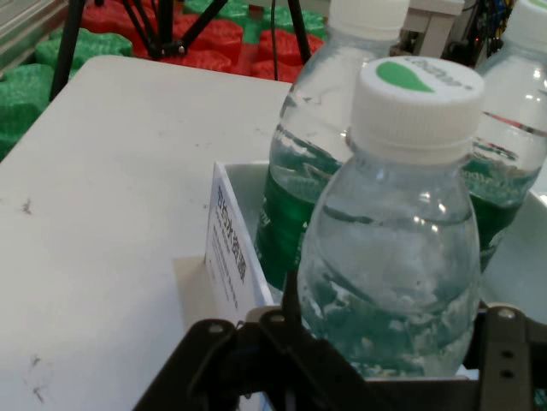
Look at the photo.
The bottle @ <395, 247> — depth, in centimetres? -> 13.6cm
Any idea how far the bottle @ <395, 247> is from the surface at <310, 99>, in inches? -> 4.2in
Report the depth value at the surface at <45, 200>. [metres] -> 0.371m
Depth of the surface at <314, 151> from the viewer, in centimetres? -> 23.1cm
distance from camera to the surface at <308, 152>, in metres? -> 0.233m
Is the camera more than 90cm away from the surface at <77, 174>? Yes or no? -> No
